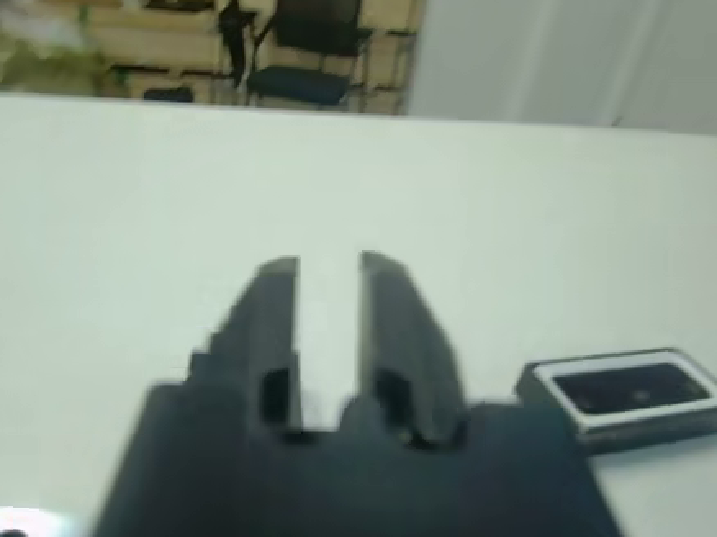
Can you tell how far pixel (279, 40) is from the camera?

2311 millimetres.

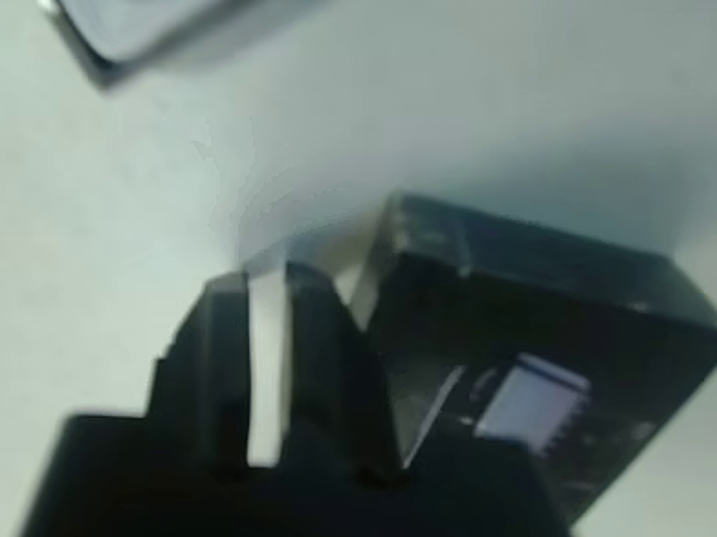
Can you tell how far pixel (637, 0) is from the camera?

94 millimetres.

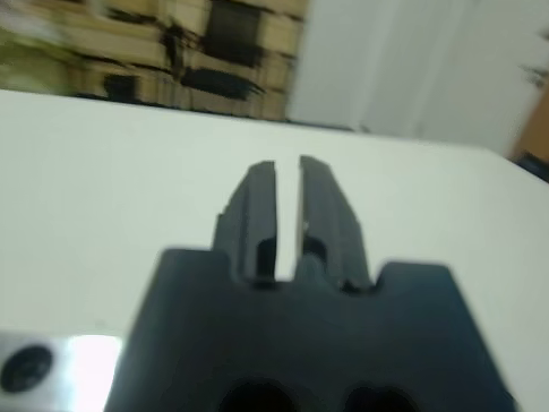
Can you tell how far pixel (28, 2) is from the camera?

1899 millimetres.

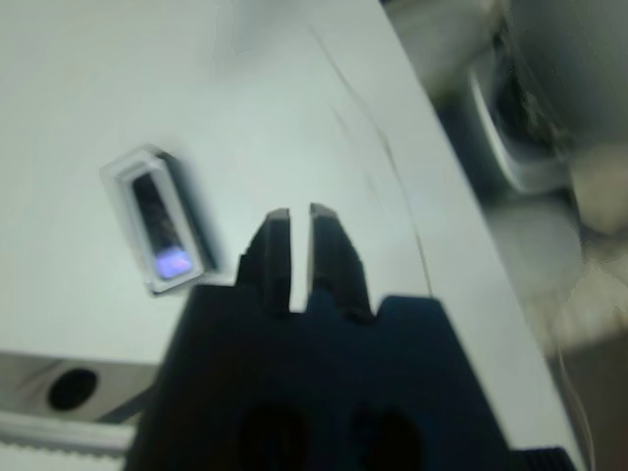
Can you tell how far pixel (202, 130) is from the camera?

256 millimetres.

